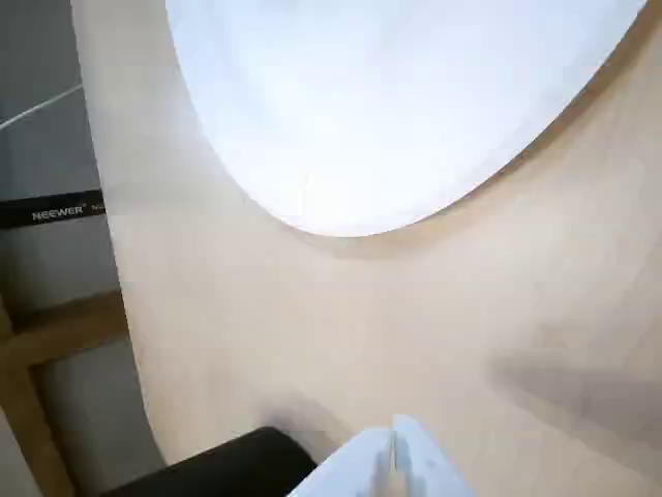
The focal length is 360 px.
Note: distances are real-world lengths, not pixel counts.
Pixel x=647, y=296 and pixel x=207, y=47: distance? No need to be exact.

About 7 inches

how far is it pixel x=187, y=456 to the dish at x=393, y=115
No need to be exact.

About 15 inches

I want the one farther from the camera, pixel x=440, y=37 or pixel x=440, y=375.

Pixel x=440, y=375

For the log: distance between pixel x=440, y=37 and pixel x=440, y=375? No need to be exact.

About 4 inches

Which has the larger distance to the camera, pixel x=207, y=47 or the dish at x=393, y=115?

Pixel x=207, y=47

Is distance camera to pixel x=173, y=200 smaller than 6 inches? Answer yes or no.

No

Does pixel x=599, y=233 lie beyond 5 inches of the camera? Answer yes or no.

No

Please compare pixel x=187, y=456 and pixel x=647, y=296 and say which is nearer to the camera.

Pixel x=647, y=296

